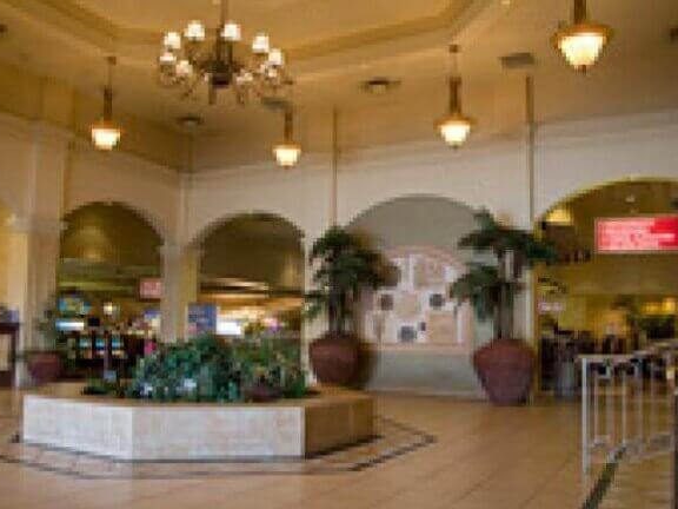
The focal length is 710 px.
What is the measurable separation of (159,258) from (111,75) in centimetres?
502

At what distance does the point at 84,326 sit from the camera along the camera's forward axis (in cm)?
1481

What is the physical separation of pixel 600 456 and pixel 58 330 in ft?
27.5

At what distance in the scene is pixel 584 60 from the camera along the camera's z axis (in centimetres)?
580

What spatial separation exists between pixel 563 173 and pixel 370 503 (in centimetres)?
755

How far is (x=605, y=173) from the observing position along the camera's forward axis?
10.2 m

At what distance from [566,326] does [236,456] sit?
18661 millimetres

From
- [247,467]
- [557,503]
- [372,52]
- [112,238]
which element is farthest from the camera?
[112,238]

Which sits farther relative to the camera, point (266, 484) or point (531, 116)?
point (531, 116)

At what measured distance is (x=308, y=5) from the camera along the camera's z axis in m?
9.34

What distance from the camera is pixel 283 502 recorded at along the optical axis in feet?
13.5

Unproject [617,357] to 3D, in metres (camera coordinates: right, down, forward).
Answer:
(1.94, 0.72, 4.94)

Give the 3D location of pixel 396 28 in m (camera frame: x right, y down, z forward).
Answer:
(0.79, -3.11, 9.78)

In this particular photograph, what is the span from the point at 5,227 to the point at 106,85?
3.58 meters

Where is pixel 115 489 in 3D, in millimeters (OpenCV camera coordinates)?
(-1356, 1428, 4316)

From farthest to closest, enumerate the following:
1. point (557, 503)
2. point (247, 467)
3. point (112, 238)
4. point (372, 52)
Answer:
point (112, 238) > point (372, 52) > point (247, 467) > point (557, 503)

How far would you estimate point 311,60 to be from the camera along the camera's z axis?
34.5 ft

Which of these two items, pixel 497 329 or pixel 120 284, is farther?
pixel 120 284

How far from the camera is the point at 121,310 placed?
1728 centimetres

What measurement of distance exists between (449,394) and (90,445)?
6.71m

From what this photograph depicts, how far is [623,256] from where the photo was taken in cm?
2000

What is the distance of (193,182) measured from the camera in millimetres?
13945

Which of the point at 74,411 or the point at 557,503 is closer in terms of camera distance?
the point at 557,503
